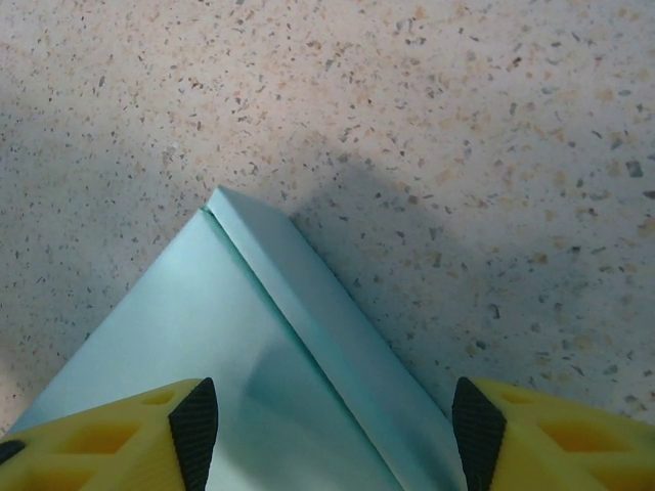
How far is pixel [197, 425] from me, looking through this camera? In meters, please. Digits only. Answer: 0.082
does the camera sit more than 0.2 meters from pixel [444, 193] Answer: no
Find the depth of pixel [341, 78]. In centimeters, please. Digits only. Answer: 14.2
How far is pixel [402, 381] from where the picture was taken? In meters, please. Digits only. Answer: 0.113
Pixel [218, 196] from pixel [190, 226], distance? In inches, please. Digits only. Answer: 0.4
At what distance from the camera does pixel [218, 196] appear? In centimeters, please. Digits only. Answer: 10.5
